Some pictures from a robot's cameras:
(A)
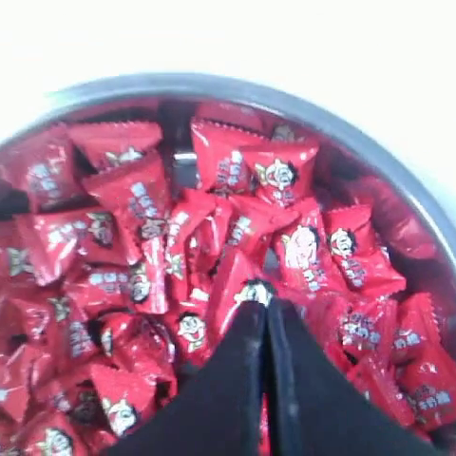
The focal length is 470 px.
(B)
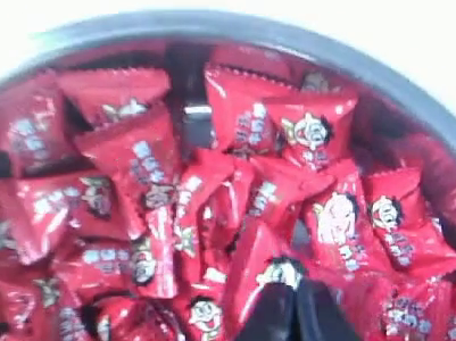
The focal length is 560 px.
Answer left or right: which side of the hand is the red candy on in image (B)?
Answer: left
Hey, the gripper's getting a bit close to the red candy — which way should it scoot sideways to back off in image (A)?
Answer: right
